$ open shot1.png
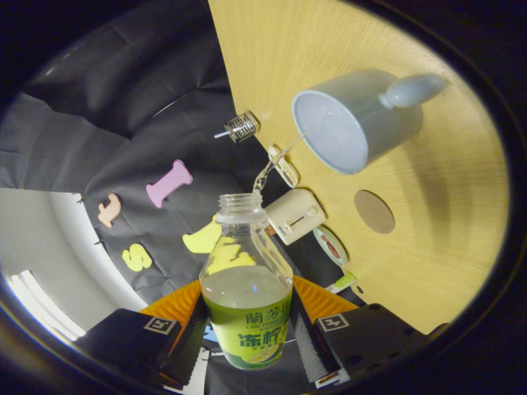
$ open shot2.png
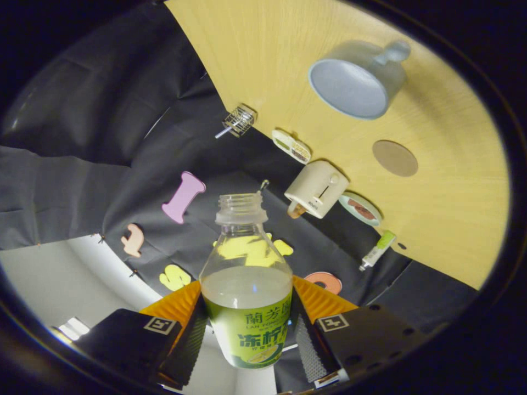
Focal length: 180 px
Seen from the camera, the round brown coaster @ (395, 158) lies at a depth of 26.2cm.
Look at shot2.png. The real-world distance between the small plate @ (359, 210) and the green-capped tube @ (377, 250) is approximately 22.9cm.
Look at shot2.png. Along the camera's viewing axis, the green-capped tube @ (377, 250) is 59.4cm out.
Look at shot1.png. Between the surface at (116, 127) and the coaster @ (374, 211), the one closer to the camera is the coaster @ (374, 211).
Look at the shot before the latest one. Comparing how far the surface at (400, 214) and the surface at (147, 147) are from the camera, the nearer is the surface at (400, 214).
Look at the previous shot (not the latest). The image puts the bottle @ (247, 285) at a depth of 8.9cm.
